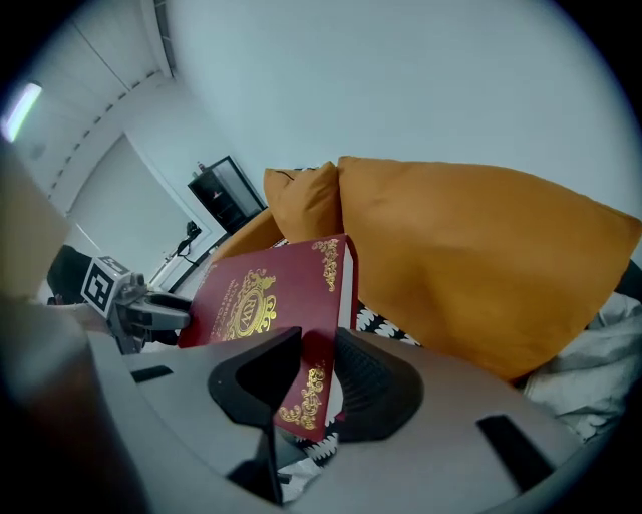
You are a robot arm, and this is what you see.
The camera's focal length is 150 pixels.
**Question:** Check the photo: how much farther is the point at column 436, row 180 than the point at column 359, row 349? [centimeters]
**Answer:** 9.3 cm

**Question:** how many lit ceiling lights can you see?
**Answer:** There is one lit ceiling light, at the upper left.

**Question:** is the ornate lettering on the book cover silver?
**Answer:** No, the lettering on the cover is gold.

**Question:** Depth to the point at column 230, row 215, please. [centimeters]
**Answer:** 190.5 cm

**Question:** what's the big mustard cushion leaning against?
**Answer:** the wall behind it

**Question:** Which is the more distant of the book seen at column 262, row 302 and the point at column 447, row 272?
**Answer:** the point at column 447, row 272

**Question:** The point at column 212, row 278 is how far from the camera? [centimeters]
**Answer:** 18.3 cm

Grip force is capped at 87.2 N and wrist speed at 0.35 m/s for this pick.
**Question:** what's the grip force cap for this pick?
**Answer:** 87.2 N

